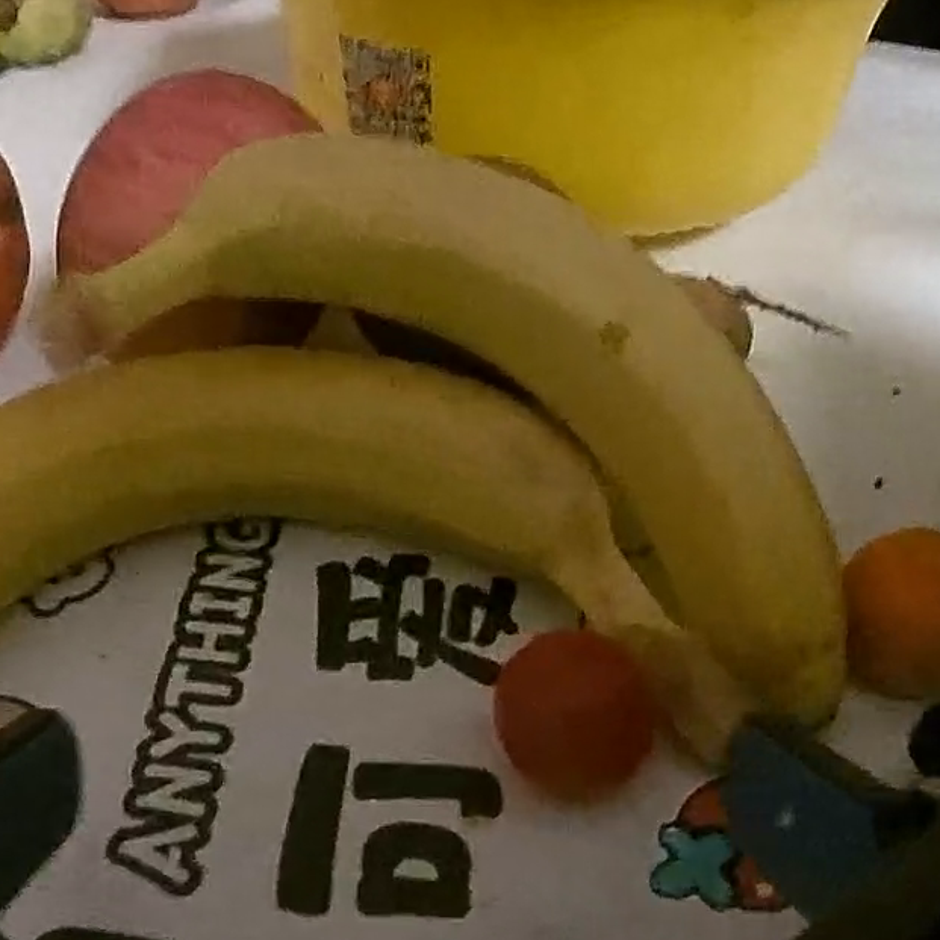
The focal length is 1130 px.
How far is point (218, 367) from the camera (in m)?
0.21
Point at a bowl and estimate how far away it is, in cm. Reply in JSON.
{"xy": [571, 0], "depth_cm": 23.3}
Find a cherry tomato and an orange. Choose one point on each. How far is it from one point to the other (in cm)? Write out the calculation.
Cherry tomato: pixel (571, 698), depth: about 16.6 cm
Orange: pixel (924, 609), depth: about 17.7 cm
Gap across the image: about 6.5 cm
Depth gap = 17.7 - 16.6 = 1.1 cm
Straight-line distance = sqrt(gap across the image^2 + depth gap^2) = sqrt(6.5^2 + 1.1^2) = 6.6 cm
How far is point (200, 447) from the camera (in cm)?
20.3
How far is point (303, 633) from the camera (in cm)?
20.0
